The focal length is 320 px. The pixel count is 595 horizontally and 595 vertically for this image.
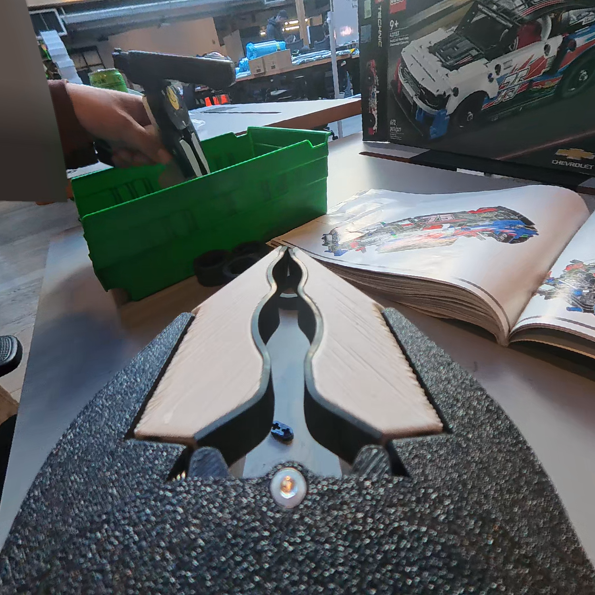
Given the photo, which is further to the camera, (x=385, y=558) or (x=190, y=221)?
(x=190, y=221)

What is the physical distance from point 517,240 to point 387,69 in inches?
20.26

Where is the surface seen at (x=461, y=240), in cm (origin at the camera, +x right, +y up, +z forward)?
(13.6, 4.9, 26.7)

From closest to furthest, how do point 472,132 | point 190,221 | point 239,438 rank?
1. point 239,438
2. point 190,221
3. point 472,132

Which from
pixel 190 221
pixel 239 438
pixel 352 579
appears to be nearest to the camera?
pixel 352 579

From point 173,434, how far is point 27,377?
297mm

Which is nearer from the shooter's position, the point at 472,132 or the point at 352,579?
the point at 352,579

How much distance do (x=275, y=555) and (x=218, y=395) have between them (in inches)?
1.29

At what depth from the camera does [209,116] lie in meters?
1.150

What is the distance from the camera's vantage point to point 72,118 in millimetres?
343

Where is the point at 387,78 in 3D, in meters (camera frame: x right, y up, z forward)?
(0.173, 0.420, 0.595)

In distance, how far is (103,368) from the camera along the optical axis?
267 millimetres

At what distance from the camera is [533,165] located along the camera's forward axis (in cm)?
44.6

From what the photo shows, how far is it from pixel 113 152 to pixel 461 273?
1.357 feet

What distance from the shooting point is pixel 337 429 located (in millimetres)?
72

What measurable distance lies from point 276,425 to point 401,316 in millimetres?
132

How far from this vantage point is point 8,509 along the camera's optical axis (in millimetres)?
187

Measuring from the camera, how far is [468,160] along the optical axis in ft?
1.680

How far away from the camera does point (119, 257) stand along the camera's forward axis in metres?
0.302

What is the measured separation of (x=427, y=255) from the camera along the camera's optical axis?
10.36 inches

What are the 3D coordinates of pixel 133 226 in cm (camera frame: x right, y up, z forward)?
(-15.4, 6.8, 29.5)

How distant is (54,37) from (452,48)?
4.517 m

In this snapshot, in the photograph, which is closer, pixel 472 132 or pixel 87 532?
pixel 87 532
